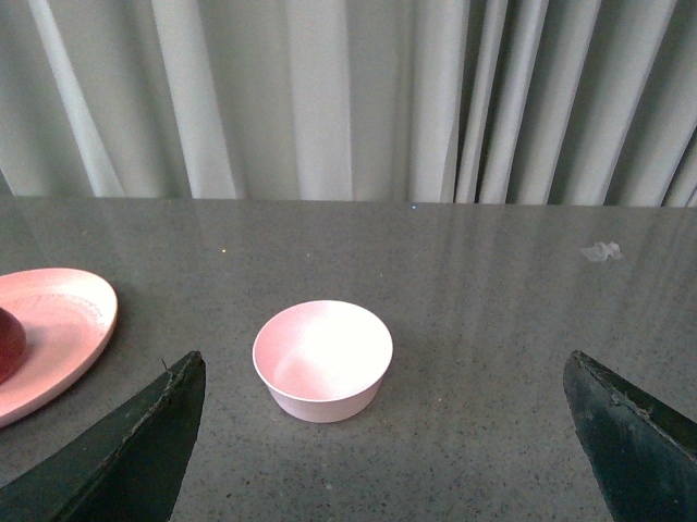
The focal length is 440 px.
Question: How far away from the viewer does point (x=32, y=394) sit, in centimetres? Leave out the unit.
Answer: 38.1

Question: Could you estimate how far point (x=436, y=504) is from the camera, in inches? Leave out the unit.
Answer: 12.0

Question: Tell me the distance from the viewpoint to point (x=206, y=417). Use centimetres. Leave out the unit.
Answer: 36.7

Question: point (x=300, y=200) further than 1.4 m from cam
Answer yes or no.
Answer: No

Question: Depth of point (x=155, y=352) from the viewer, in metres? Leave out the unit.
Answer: 0.430

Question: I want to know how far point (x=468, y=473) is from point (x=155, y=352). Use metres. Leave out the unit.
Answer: 0.310

